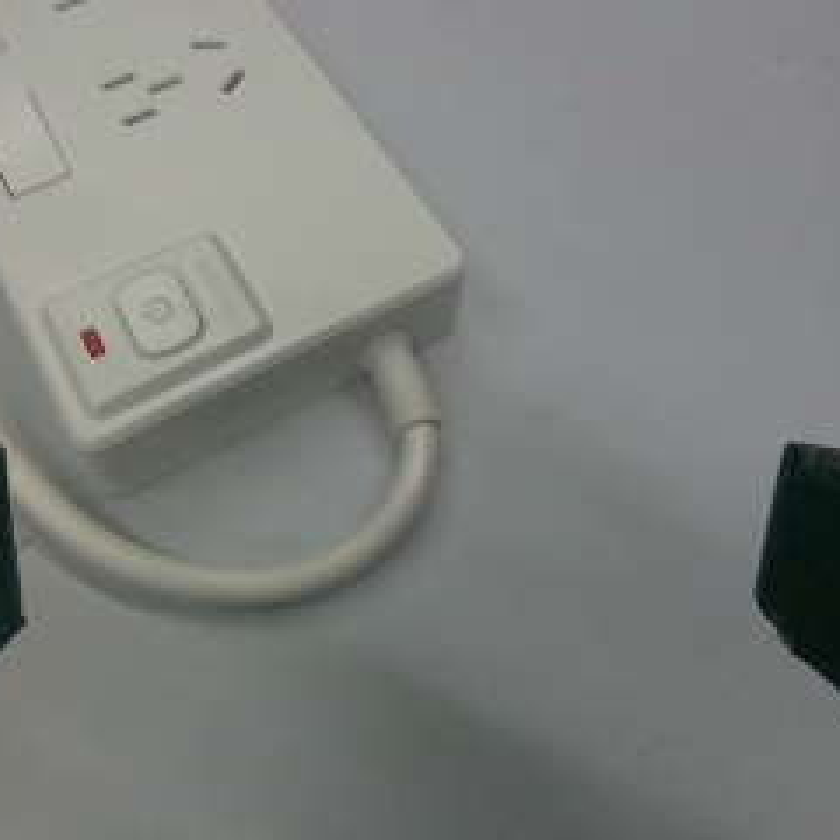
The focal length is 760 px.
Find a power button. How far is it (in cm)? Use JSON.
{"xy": [152, 302], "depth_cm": 14.6}
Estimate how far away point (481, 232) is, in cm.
18.6
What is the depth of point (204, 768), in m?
0.14
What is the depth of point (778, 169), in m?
0.19
